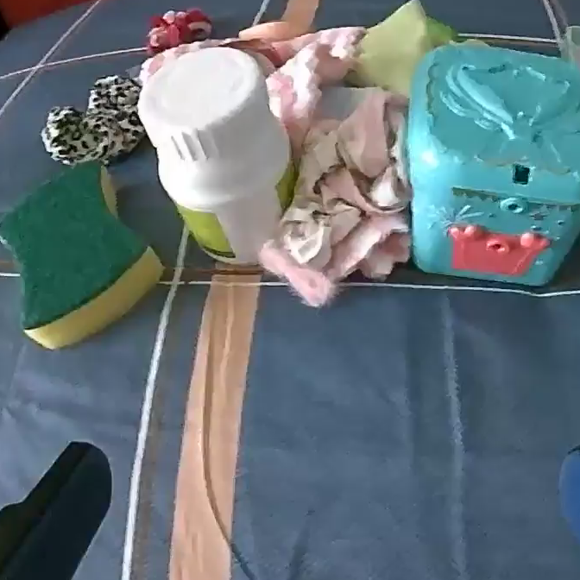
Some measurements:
| the green-and-yellow sponge at (84, 268) depth value | 243 millimetres |
| breadth of the white bottle | 57 millimetres |
| true distance the green-and-yellow sponge at (84, 268) to the teal toy box at (510, 160) | 201 millimetres |
